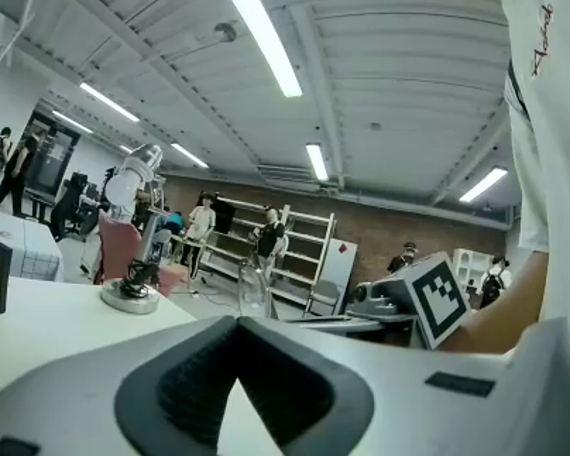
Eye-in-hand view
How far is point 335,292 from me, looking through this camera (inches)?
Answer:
Roughly 137.8 in
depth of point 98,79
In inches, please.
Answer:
Roughly 87.8 in
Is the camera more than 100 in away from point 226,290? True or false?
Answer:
True
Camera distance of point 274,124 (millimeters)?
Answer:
Roughly 3153 mm
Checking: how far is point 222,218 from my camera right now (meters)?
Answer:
Roughly 4.617 m
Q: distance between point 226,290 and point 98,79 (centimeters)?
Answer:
Roughly 451.0 cm
